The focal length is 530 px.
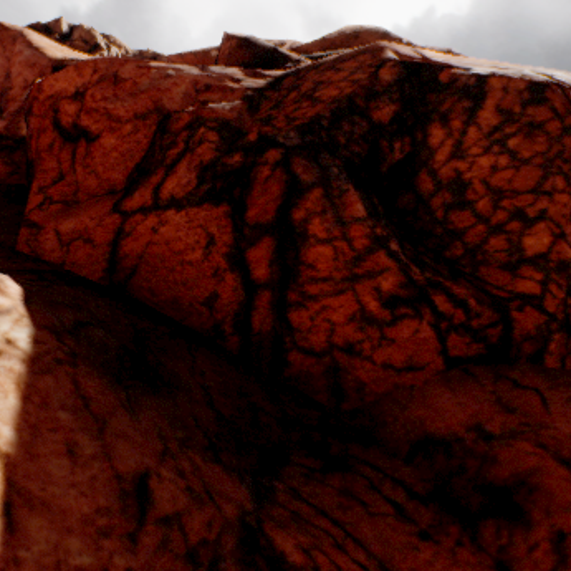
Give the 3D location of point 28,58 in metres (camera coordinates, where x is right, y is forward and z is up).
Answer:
(-12.66, 24.44, 11.19)

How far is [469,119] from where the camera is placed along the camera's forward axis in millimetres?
11454

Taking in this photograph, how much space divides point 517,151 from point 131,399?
885 centimetres

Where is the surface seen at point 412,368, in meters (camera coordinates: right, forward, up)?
(2.30, 10.24, -1.51)

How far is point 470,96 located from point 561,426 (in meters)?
6.67

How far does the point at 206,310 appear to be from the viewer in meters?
11.1

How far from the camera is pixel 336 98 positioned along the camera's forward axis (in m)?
11.6

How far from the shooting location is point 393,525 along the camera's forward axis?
7849 mm

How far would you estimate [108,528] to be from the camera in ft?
17.4

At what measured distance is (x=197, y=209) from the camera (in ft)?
37.0

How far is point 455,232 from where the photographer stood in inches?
439

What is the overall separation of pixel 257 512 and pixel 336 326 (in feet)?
14.4

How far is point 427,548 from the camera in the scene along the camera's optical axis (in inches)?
307

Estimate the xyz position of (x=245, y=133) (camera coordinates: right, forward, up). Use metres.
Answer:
(-0.95, 11.87, 3.47)

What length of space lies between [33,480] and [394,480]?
546cm

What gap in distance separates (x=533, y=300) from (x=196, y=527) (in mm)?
7400

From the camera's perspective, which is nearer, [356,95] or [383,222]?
[383,222]

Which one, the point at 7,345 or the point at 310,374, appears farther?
the point at 310,374

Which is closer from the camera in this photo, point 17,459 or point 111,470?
point 17,459

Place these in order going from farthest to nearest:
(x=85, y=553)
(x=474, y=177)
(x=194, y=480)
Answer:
(x=474, y=177), (x=194, y=480), (x=85, y=553)

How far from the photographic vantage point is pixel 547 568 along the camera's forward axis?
25.2ft

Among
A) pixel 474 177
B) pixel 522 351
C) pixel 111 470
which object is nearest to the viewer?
pixel 111 470

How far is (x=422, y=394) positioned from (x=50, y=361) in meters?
6.64
